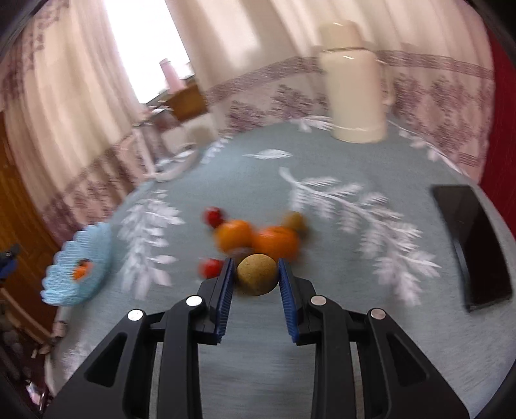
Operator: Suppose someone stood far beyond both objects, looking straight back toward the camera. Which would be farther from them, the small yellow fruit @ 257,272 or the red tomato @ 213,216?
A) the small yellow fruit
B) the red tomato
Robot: A
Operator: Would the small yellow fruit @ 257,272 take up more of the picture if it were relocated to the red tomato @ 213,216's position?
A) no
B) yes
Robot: A
